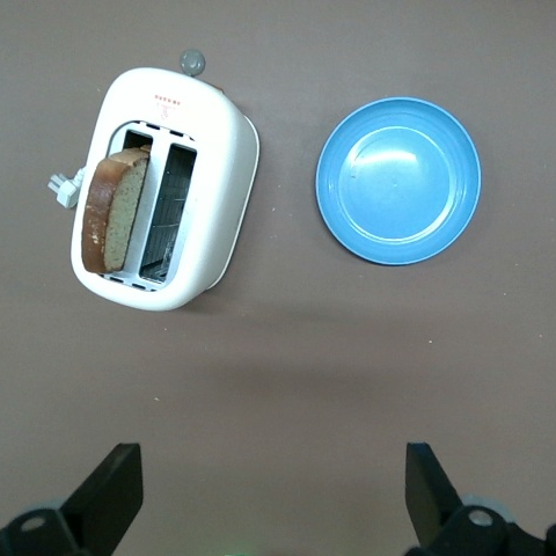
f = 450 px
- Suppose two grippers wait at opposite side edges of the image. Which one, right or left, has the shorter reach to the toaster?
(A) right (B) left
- B
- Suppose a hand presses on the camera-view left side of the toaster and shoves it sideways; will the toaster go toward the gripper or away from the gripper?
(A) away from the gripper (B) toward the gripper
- B
